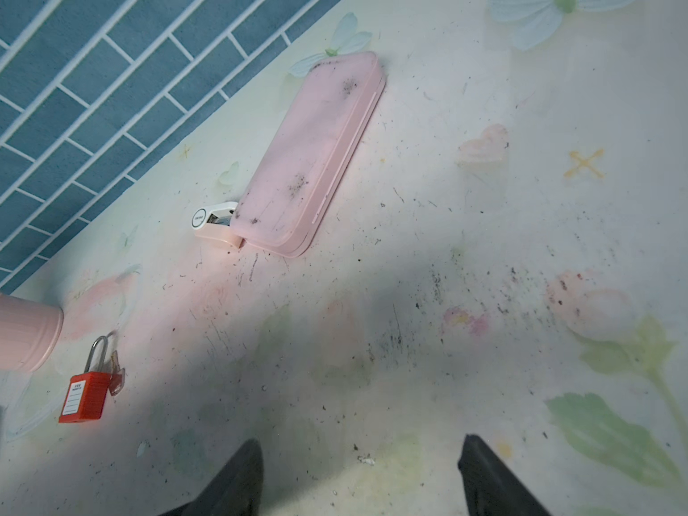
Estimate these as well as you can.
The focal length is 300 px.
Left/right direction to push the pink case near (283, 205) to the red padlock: left.
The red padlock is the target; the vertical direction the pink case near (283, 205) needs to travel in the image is down.
